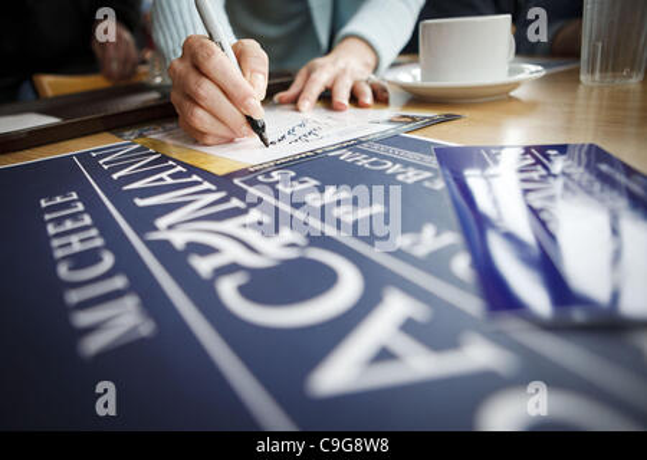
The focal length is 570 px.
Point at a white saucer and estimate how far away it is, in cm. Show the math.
Location: (462, 88)
Opposite edges: (388, 82), (545, 72)
Span in pixels = √((545 − 388)² + (82 − 72)²) = 157 px
Real span ≈ 15.0 cm
Depth = focal length × real span ÷ span in pixels = 570 × 15.0 ÷ 157 = 54.5 cm
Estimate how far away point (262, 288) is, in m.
0.288
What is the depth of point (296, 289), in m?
0.285
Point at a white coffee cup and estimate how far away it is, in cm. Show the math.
Location: (466, 49)
Opposite edges: (420, 53), (514, 42)
Span in pixels = √((514 − 420)² + (53 − 42)²) = 95 px
Real span ≈ 9.0 cm
Depth = focal length × real span ÷ span in pixels = 570 × 9.0 ÷ 95 = 54.0 cm
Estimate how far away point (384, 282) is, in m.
0.284
